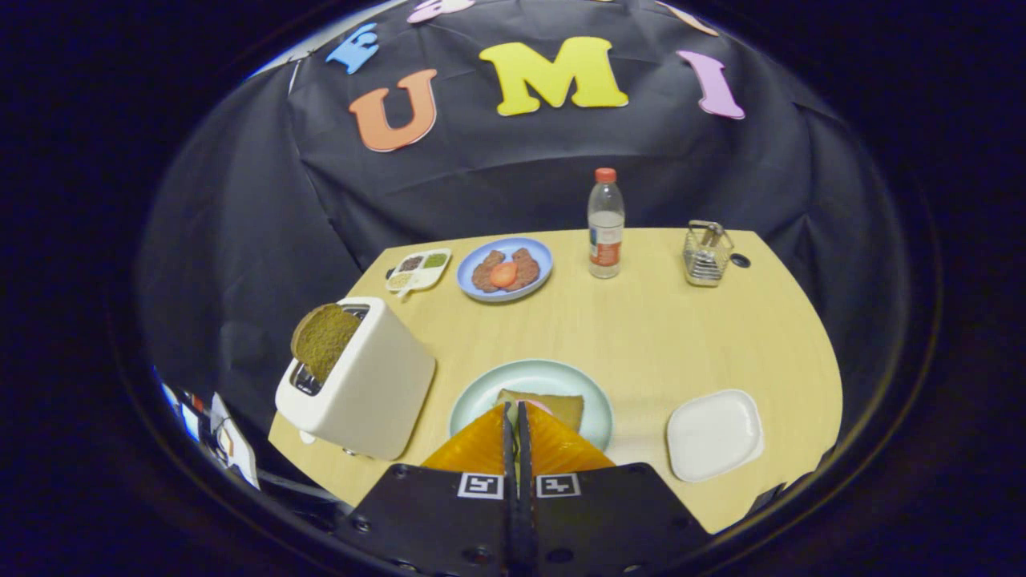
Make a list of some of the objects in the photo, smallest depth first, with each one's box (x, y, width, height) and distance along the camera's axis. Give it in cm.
bread slice: [290, 303, 71, 81], 22.1 cm
white toaster: [276, 297, 160, 163], 22.9 cm
bread slice: [495, 389, 89, 43], 27.9 cm
light green plate: [449, 359, 164, 92], 33.6 cm
metal wire basket: [683, 220, 51, 66], 34.7 cm
clear plastic bottle: [588, 167, 37, 112], 39.2 cm
red tomato slice: [489, 261, 28, 27], 51.7 cm
brown meat patty: [504, 248, 35, 44], 53.3 cm
brown meat patty: [471, 250, 35, 43], 53.7 cm
blue plate: [456, 237, 97, 65], 57.1 cm

